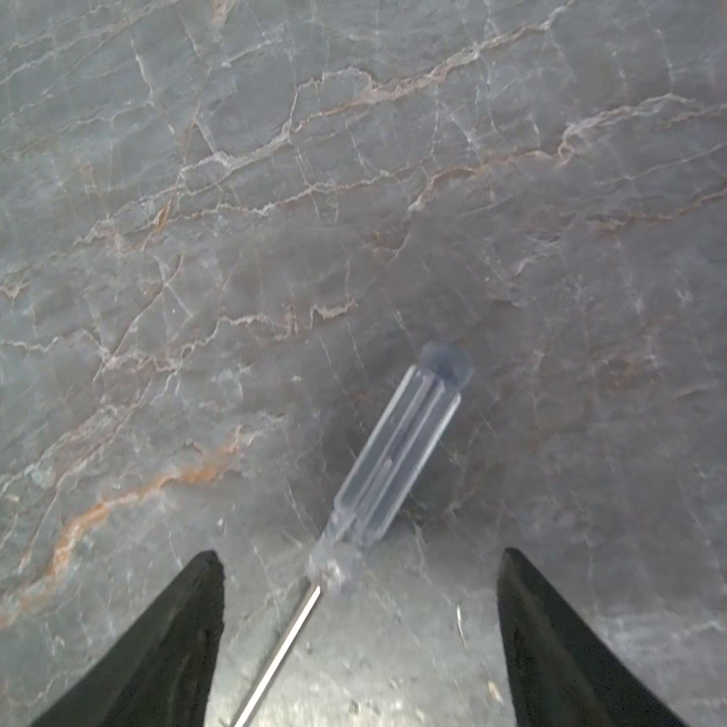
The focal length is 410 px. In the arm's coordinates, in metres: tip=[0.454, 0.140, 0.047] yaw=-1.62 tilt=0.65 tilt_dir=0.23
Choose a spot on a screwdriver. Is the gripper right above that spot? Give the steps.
Screwdriver: at (392, 453)
Spot straight below the gripper: (375, 542)
Error right in the image ≈ 0.007 m
Error up in the image ≈ 0.025 m
Image right, in the arm's axes = (cos(yaw), sin(yaw)) = (cos(-1.62), sin(-1.62)) = (-0.049, -0.999)
Image up, in the arm's axes = (-sin(yaw), cos(yaw)) = (0.999, -0.049)
Move = error right × image right + error up × image up = 0.007 × (-0.049, -0.999) + 0.025 × (0.999, -0.049) = (0.025, -0.008) m
New position = tip + move = (0.454, 0.140) + (0.025, -0.008) = (0.479, 0.132) m
Distance to move = √(0.025² + (-0.008)²) = 0.026 m
Lined up (within 0.02 m)? 0.026 ≥ 0.02, so no
